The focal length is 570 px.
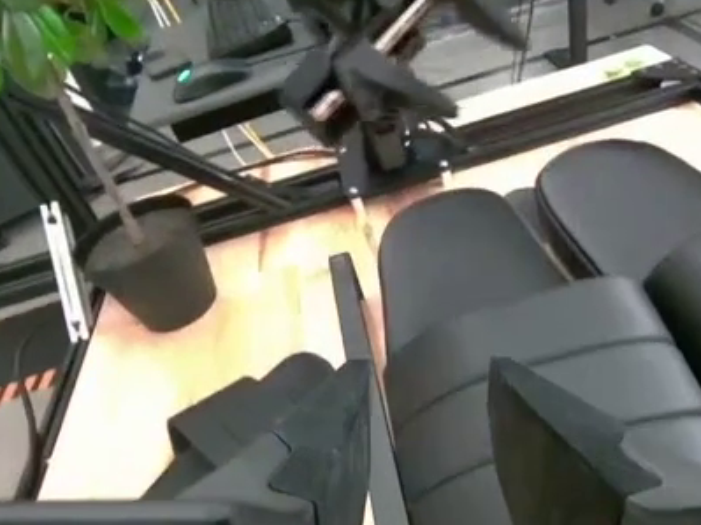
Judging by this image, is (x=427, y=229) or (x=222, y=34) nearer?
(x=427, y=229)

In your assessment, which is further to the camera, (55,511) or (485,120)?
(485,120)

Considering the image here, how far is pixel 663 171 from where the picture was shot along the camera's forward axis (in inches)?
10.94

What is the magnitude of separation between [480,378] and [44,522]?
0.151m

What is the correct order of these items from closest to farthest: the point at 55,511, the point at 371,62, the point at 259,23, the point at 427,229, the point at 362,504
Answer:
the point at 55,511, the point at 362,504, the point at 427,229, the point at 371,62, the point at 259,23

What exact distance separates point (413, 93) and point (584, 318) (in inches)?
9.83

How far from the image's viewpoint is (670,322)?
0.603ft

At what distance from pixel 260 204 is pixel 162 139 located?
13.4 centimetres

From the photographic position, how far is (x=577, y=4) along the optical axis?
108.57 inches

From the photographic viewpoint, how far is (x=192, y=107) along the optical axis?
3.075ft

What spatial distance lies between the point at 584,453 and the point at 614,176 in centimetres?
25.4

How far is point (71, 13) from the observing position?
40.9 cm

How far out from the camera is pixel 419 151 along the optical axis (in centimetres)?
69.0

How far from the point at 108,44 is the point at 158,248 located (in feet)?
0.587

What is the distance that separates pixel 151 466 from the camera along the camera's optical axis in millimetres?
455

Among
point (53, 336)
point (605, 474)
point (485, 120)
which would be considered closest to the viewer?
point (605, 474)

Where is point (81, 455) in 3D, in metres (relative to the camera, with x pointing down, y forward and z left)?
(0.164, 0.486, 0.227)

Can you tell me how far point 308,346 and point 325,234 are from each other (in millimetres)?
171

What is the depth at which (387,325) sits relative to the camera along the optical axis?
249 mm

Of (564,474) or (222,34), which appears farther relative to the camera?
(222,34)

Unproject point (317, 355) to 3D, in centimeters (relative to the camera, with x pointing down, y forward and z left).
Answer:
(7.7, 46.9, 2.7)

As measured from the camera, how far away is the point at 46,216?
2.115 ft

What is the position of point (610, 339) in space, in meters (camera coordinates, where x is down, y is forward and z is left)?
(0.023, 0.168, -0.079)
